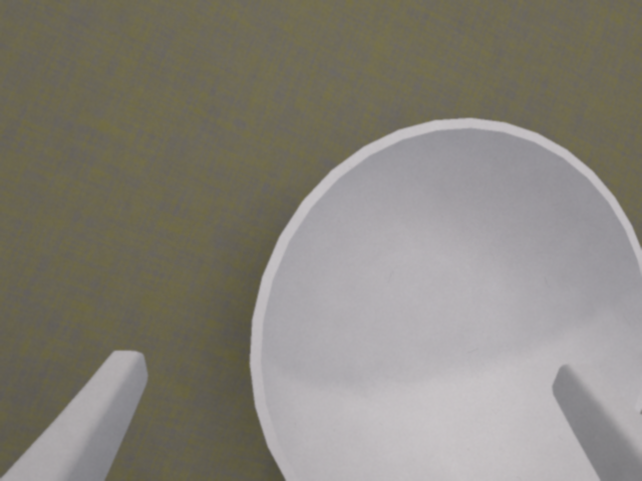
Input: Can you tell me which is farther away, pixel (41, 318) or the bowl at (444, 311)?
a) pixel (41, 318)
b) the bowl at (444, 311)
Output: b) the bowl at (444, 311)
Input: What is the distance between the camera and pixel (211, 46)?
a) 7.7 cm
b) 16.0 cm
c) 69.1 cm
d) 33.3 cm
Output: b) 16.0 cm
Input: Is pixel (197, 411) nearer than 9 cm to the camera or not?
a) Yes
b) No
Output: b) No
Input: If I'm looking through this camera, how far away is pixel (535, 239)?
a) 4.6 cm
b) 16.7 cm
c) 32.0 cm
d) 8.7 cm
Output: b) 16.7 cm
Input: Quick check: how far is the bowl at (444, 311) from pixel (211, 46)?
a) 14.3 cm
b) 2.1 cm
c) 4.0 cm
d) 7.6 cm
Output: a) 14.3 cm
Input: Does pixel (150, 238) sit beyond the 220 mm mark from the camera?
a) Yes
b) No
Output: b) No
